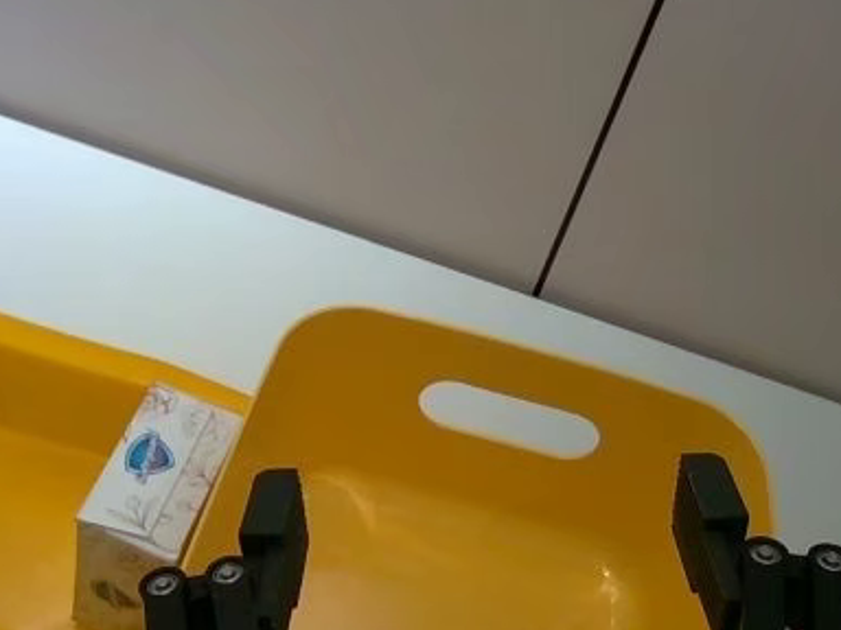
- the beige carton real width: 1.3 inches
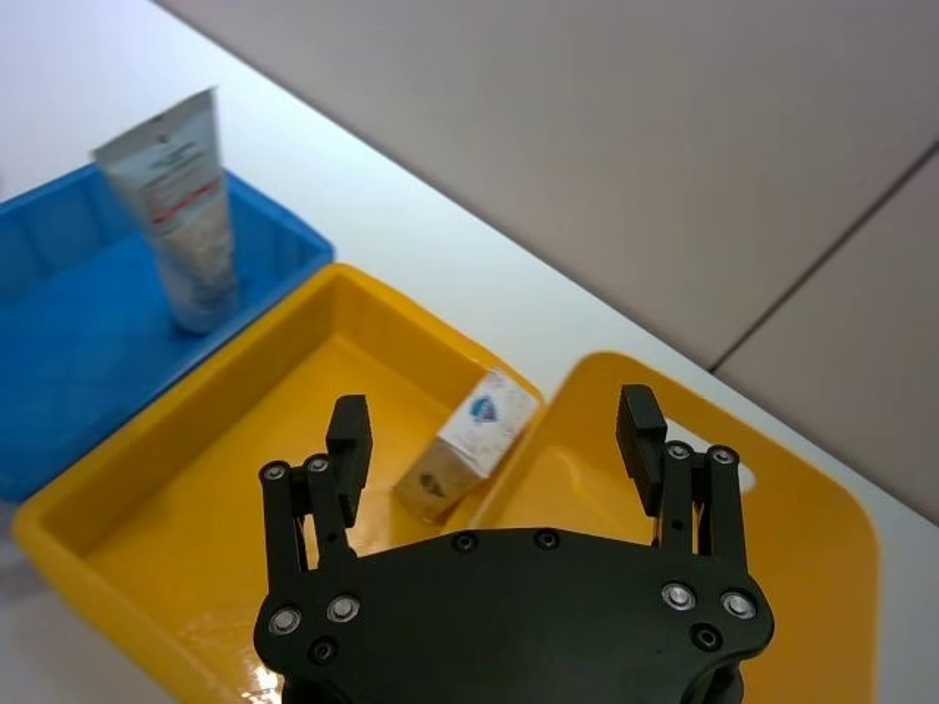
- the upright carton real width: 1.4 inches
